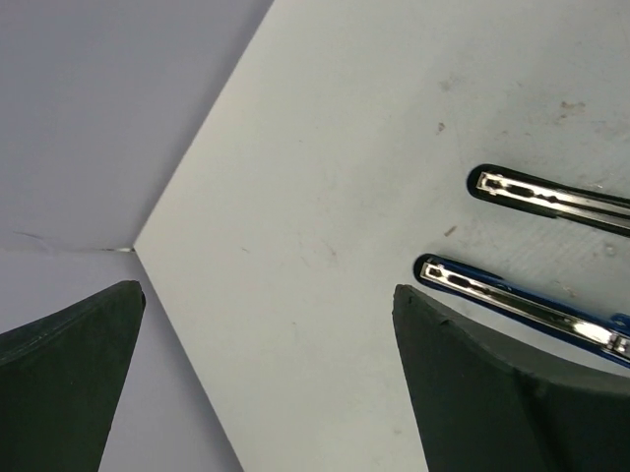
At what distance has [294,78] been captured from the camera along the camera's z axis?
0.493 metres

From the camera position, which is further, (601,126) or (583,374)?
(601,126)

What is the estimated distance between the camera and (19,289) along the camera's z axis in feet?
1.734

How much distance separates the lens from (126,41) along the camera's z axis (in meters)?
0.454

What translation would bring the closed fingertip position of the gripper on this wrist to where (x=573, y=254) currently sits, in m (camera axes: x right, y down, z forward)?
(0.206, -0.005, 0.178)

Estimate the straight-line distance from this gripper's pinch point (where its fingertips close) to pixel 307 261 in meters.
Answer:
0.328

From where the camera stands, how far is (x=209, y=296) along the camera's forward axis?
0.578 meters

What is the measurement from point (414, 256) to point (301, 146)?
0.598 ft

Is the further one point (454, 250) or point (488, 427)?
point (454, 250)

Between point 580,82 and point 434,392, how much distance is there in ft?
1.018

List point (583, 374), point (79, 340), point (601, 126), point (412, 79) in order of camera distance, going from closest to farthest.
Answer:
point (583, 374) < point (79, 340) < point (601, 126) < point (412, 79)

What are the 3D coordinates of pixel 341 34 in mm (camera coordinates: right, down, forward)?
(27, -214, 457)

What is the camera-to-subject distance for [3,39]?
0.380 metres

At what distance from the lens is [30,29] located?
388 millimetres

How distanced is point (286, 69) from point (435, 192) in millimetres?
239

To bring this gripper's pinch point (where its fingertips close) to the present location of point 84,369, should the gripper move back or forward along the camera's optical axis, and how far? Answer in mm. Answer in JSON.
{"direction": "back", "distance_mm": 48}

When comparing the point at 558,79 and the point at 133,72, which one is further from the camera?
the point at 133,72

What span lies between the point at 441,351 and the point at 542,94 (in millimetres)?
308

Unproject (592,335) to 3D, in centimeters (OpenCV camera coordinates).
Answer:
(18.4, 6.7, 29.5)

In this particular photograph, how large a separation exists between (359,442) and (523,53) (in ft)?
1.247

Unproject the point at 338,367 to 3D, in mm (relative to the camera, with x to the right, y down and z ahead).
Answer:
(23, 138, 448)

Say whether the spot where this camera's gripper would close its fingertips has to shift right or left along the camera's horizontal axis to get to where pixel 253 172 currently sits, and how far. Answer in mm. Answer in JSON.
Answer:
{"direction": "left", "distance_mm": 61}

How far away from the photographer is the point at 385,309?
417mm

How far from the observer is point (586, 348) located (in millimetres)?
297

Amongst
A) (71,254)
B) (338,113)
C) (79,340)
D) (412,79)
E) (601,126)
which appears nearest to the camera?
(79,340)

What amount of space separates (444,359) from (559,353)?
27.8 cm

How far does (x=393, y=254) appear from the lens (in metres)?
0.413
